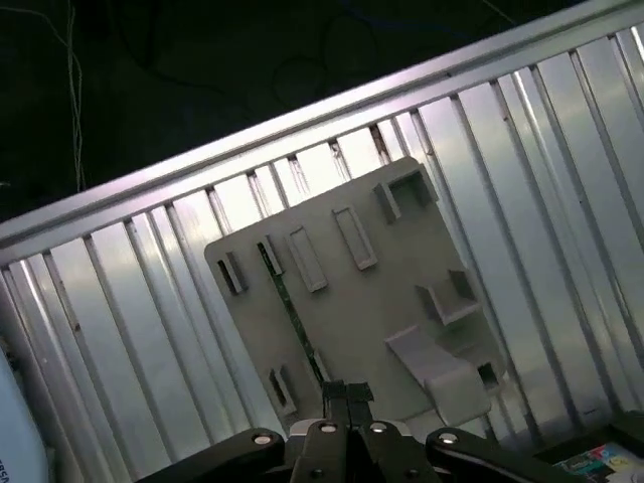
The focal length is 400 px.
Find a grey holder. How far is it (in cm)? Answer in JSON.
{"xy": [450, 379], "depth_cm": 21.9}
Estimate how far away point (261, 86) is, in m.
1.18
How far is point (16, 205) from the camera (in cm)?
116.9
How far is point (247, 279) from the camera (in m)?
0.35
